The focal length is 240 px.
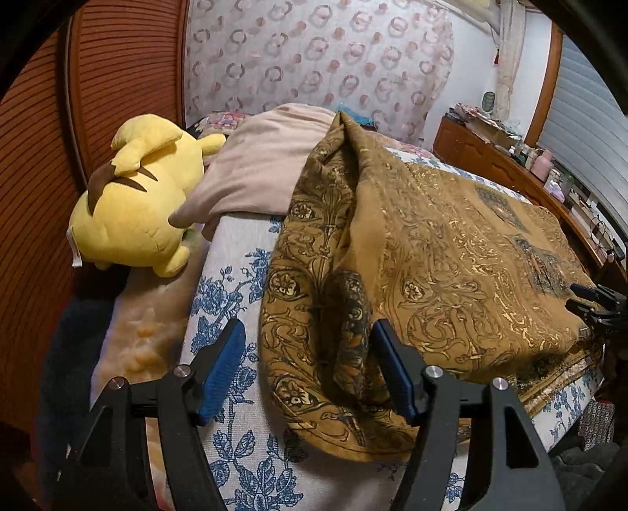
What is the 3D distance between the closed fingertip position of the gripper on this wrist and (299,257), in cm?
4.2

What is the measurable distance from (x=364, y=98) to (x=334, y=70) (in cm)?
33.9

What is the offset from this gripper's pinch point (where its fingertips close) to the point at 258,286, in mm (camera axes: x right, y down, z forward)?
(-29, -22, 10)

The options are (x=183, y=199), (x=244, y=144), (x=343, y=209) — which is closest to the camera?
(x=343, y=209)

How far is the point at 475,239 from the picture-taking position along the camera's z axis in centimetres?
19.6

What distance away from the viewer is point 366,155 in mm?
191

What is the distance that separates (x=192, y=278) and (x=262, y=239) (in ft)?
0.88

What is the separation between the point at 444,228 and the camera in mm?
192

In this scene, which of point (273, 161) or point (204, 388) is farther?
point (273, 161)

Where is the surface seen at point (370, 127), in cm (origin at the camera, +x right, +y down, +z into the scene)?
(47.2, -105.1, 161.4)

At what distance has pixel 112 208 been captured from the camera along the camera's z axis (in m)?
0.26

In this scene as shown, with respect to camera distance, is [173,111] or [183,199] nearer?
[183,199]

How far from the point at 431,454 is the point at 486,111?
2532 millimetres

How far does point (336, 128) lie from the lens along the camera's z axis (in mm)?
227

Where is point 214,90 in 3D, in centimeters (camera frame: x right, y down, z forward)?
(-73.9, -136.5, 144.4)

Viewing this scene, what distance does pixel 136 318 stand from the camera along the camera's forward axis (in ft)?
1.01

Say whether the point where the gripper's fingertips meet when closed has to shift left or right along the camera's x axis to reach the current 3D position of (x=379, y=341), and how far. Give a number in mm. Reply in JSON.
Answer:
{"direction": "right", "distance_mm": 30}

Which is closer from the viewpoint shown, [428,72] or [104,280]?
[104,280]

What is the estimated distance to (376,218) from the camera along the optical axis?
0.464 ft

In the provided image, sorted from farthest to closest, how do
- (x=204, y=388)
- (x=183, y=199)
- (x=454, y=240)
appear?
(x=183, y=199)
(x=454, y=240)
(x=204, y=388)

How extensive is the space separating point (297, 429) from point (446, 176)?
35.8 cm

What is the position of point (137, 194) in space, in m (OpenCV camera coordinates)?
(-0.259, -0.108, 0.292)

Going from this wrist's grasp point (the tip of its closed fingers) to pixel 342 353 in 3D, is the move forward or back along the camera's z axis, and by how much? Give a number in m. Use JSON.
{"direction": "back", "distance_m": 0.032}

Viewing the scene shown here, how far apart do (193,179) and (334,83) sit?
66.26 inches

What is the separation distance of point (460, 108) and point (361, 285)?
2214mm

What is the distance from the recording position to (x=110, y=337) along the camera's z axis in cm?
27.4

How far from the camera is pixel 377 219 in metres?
0.14
